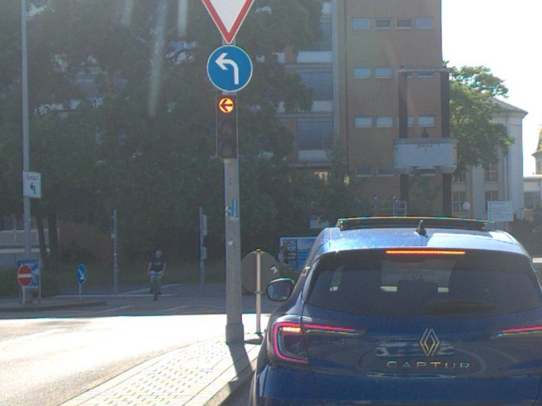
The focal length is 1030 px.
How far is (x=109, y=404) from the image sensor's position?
8844 millimetres

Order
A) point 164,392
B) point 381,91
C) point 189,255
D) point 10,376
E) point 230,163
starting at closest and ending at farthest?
1. point 164,392
2. point 10,376
3. point 230,163
4. point 189,255
5. point 381,91

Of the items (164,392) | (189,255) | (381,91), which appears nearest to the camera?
(164,392)

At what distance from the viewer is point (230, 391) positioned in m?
9.43

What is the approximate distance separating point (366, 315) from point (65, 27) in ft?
164

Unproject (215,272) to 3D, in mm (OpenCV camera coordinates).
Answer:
(-2694, 3251, 51532)

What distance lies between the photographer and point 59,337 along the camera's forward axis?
18.0m

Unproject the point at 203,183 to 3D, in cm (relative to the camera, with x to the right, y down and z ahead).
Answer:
(-333, -96, 5301)

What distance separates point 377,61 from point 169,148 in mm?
29883

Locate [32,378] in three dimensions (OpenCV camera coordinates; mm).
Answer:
(-2625, 1875, 11950)

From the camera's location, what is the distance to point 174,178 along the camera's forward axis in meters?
52.6

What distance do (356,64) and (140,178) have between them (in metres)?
31.6

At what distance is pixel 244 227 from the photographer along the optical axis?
178ft

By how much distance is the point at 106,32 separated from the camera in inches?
2012

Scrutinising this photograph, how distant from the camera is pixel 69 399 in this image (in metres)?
10.0

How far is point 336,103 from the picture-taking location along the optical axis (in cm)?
7960

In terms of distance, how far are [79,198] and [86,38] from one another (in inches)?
293

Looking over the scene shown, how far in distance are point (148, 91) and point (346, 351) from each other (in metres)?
46.9

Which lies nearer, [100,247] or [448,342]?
[448,342]

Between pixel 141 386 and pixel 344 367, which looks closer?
pixel 344 367

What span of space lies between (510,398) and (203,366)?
6.76 meters

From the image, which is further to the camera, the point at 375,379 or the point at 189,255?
the point at 189,255

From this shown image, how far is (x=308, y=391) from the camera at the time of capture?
4.87 metres
